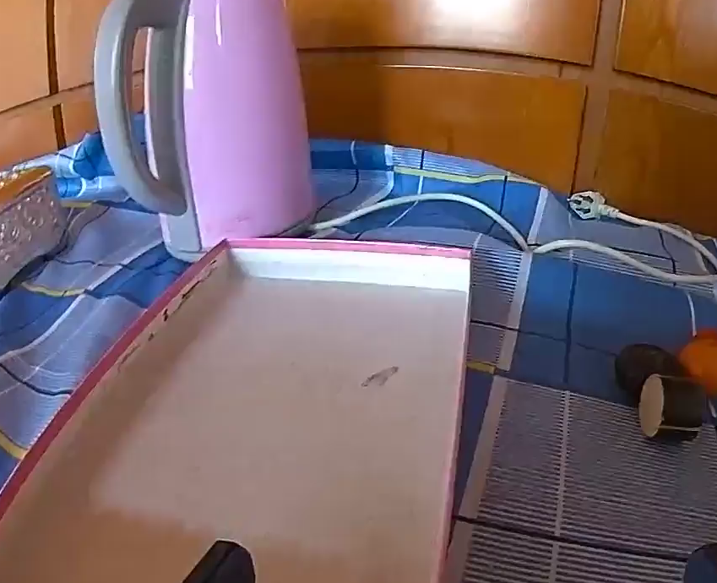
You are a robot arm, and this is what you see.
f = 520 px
The range from the camera to point (185, 179) is 38.6 cm.
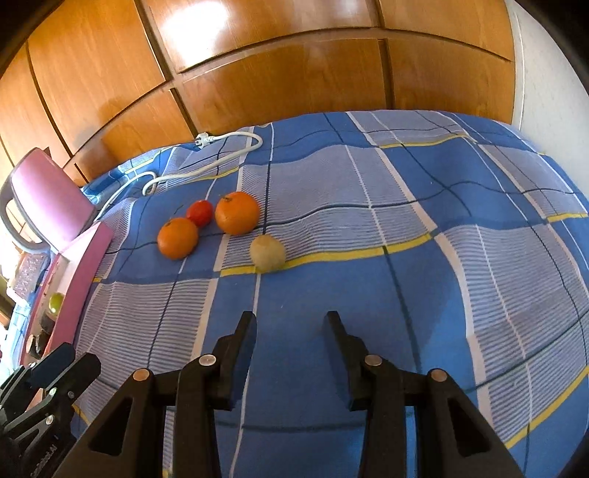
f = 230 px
The range from the camera to point (406, 330) is 10.8 cm.
